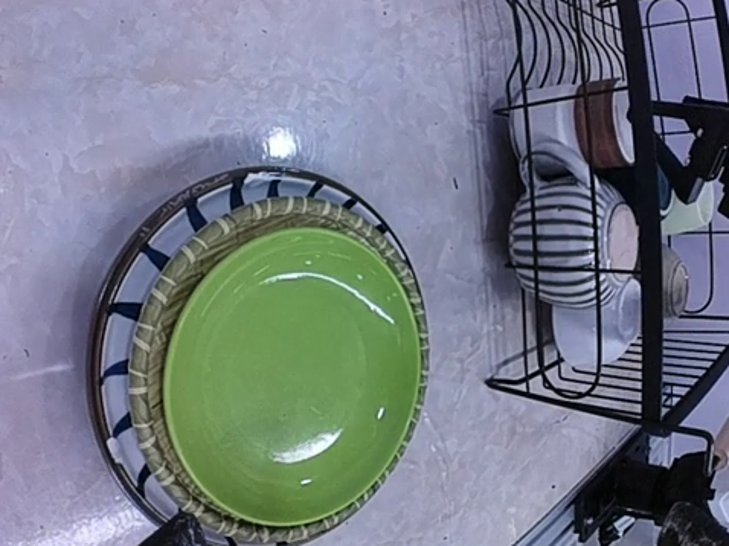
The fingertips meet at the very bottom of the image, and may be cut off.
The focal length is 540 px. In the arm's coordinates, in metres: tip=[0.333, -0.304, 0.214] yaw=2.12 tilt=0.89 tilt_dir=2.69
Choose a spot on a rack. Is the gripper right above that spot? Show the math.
Rack: pixel (623, 23)
Going straight down, the gripper lands at: (162, 399)
Offset right in the image ≈ 0.231 m
Offset up in the image ≈ 0.201 m
Image right, in the arm's axes = (cos(yaw), sin(yaw)) = (cos(2.12), sin(2.12)) = (-0.522, 0.853)
Image up, in the arm's axes = (-sin(yaw), cos(yaw)) = (-0.853, -0.522)
Move = offset right · image right + offset up · image up = 0.231 · (-0.522, 0.853) + 0.201 · (-0.853, -0.522) = (-0.292, 0.092) m
Goal = tip + move = (0.333, -0.304) + (-0.292, 0.092) = (0.041, -0.212) m
Length of the move = √((-0.292)² + 0.092²) = 0.306 m
Lined up (within 0.02 m)? 0.306 ≥ 0.02, so no
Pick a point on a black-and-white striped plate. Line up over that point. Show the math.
Black-and-white striped plate: pixel (212, 199)
Going straight down, the gripper lands at: (162, 399)
Offset right in the image ≈ 0.034 m
Offset up in the image ≈ 0.087 m
Image right, in the arm's axes = (cos(yaw), sin(yaw)) = (cos(2.12), sin(2.12)) = (-0.522, 0.853)
Image up, in the arm's axes = (-sin(yaw), cos(yaw)) = (-0.853, -0.522)
Move = offset right · image right + offset up · image up = 0.034 · (-0.522, 0.853) + 0.087 · (-0.853, -0.522) = (-0.092, -0.016) m
Goal = tip + move = (0.333, -0.304) + (-0.092, -0.016) = (0.241, -0.320) m
Length of the move = √((-0.092)² + (-0.016)²) = 0.093 m
Lined up before the move (within 0.02 m)? 0.093 ≥ 0.02, so no
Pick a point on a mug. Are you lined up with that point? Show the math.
Mug: pixel (578, 256)
Going straight down, the gripper lands at: (162, 399)
Offset right in the image ≈ 0.263 m
Offset up in the image ≈ 0.058 m
Image right, in the arm's axes = (cos(yaw), sin(yaw)) = (cos(2.12), sin(2.12)) = (-0.522, 0.853)
Image up, in the arm's axes = (-sin(yaw), cos(yaw)) = (-0.853, -0.522)
Move = offset right · image right + offset up · image up = 0.263 · (-0.522, 0.853) + 0.058 · (-0.853, -0.522) = (-0.187, 0.194) m
Goal = tip + move = (0.333, -0.304) + (-0.187, 0.194) = (0.146, -0.110) m
Length of the move = √((-0.187)² + 0.194²) = 0.269 m
Lined up (within 0.02 m)? 0.269 ≥ 0.02, so no
